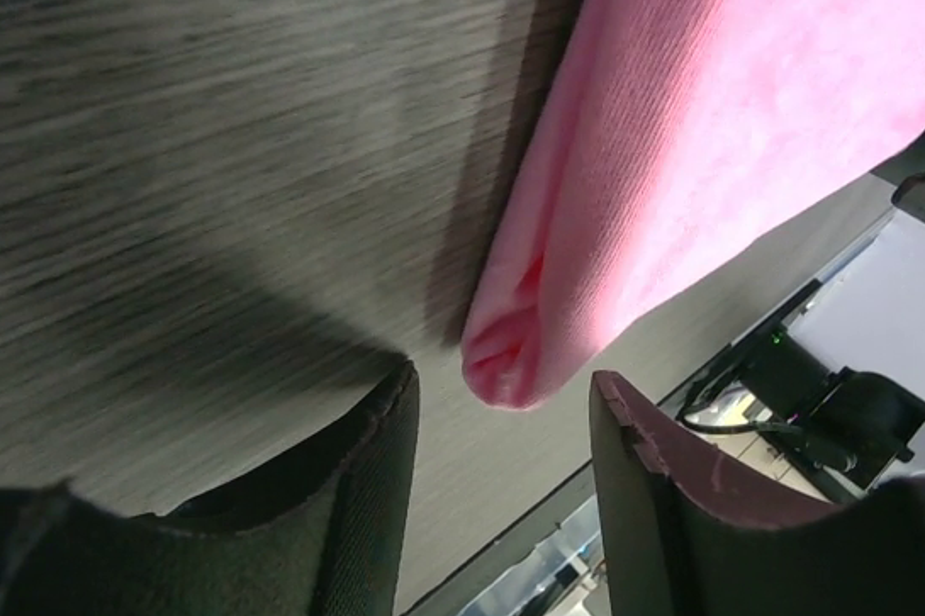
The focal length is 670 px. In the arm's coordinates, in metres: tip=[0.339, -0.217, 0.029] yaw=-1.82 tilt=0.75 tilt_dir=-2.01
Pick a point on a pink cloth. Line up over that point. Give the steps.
Pink cloth: at (776, 31)
Where the gripper would land: (505, 368)
Gap right in the picture ≈ 0.074 m
Gap up in the picture ≈ 0.052 m
Picture right, in the arm's axes = (cos(yaw), sin(yaw)) = (cos(-1.82), sin(-1.82)) = (-0.247, -0.969)
Picture up, in the arm's axes = (-sin(yaw), cos(yaw)) = (0.969, -0.247)
Move = gap right × picture right + gap up × picture up = 0.074 × (-0.247, -0.969) + 0.052 × (0.969, -0.247) = (0.032, -0.085) m
Target = tip + move = (0.339, -0.217) + (0.032, -0.085) = (0.371, -0.302) m
Length of the move = √(0.032² + (-0.085)²) = 0.091 m
Lined up to begin with (within 0.02 m)? 0.091 ≥ 0.02, so no
